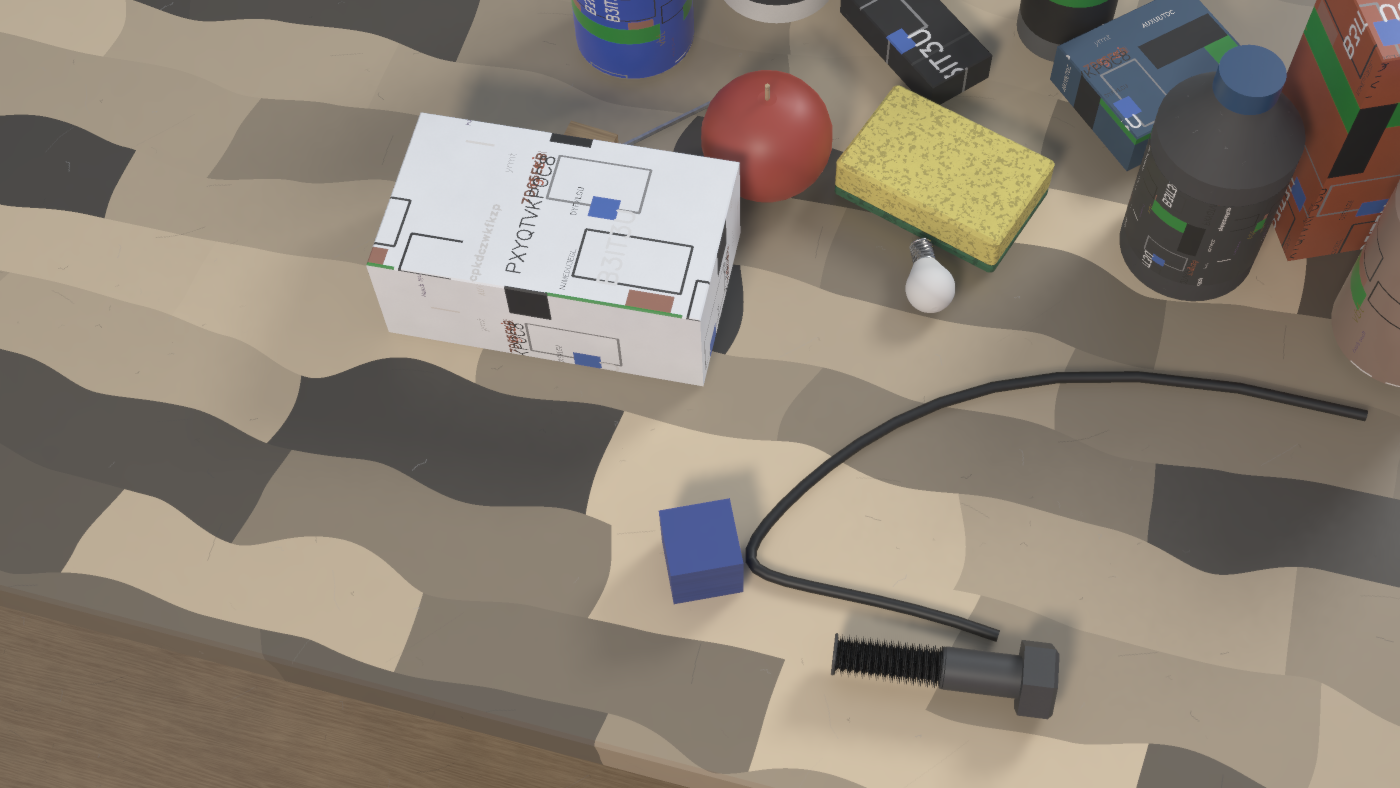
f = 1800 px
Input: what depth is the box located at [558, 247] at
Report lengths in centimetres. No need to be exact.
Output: Approximately 87 cm
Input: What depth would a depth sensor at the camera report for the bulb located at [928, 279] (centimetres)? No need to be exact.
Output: Approximately 90 cm
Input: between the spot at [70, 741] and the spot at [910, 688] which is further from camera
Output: The spot at [70, 741]
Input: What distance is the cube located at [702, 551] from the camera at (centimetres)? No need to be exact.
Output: Approximately 82 cm
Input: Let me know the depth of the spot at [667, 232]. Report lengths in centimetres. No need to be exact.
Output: Approximately 87 cm
